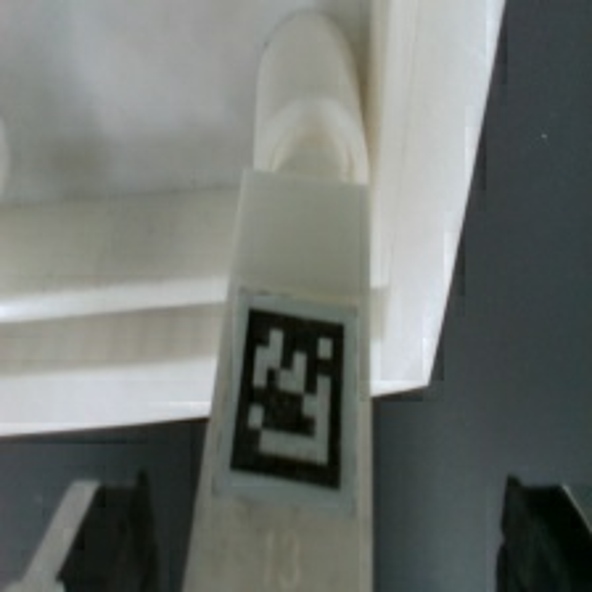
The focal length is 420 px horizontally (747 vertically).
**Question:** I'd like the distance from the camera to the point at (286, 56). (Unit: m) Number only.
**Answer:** 0.120

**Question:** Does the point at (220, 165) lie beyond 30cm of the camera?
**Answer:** no

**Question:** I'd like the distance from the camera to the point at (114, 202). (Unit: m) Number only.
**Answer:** 0.150

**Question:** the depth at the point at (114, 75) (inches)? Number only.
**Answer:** 5.2

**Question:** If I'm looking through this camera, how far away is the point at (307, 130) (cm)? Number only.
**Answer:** 11.3

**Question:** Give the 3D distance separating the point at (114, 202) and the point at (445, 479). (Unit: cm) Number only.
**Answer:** 20.3

